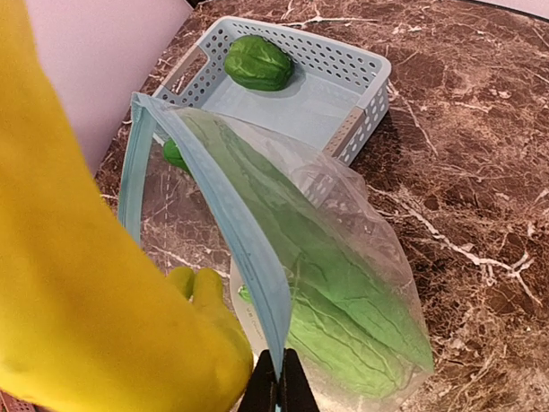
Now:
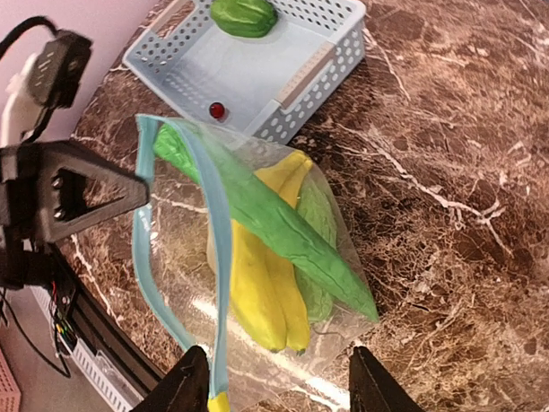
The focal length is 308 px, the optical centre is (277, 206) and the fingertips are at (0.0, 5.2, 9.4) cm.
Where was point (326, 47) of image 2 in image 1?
[357, 112]
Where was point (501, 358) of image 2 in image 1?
[531, 400]
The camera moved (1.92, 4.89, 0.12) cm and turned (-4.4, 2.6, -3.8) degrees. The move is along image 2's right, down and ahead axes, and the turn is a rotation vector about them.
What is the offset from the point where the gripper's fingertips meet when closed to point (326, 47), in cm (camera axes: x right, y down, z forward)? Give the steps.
In image 1: (357, 112)
Lens distortion: too large to triangulate
Estimated depth ~ 25.8 cm
Right of the camera ~ 4.6 cm
Down from the camera ~ -14.8 cm
Offset = (right, down, depth) - fingertips = (4.6, -14.8, 25.8) - (0.0, 5.2, 9.4) = (4.6, -20.0, 16.4) cm
Would the fingertips close on that exact spot? no
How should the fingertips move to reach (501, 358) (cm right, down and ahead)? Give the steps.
In image 1: (531, 400)
Lens distortion: too large to triangulate
Estimated depth ~ 21.1 cm
Right of the camera ~ 20.9 cm
Down from the camera ~ 14.3 cm
Offset = (right, down, depth) - fingertips = (20.9, 14.3, 21.1) - (0.0, 5.2, 9.4) = (20.9, 9.1, 11.7) cm
Would the fingertips close on that exact spot? no
